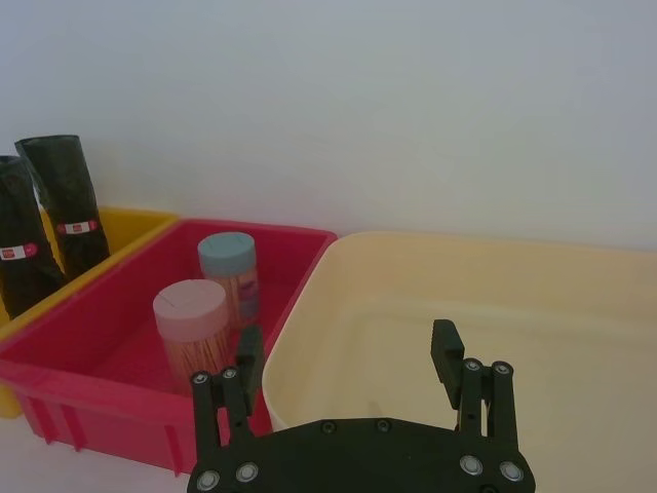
Query: Is point (481, 52) less than 21 centimetres out from the lens?
1: No
2: Yes
Result: 1: No
Query: Estimate depth: point (79, 265).
1: 72.9 centimetres
2: 40.5 centimetres
3: 131.3 centimetres
4: 22.5 centimetres
Result: 2: 40.5 centimetres
Query: Does the camera see point (302, 33) at a greater distance than point (160, 420)?
1: Yes
2: No
Result: 1: Yes
Query: What is the distance between the camera and point (549, 203)?
1: 34.3 centimetres
2: 62.9 centimetres
3: 18.7 centimetres
4: 115.3 centimetres
Result: 1: 34.3 centimetres
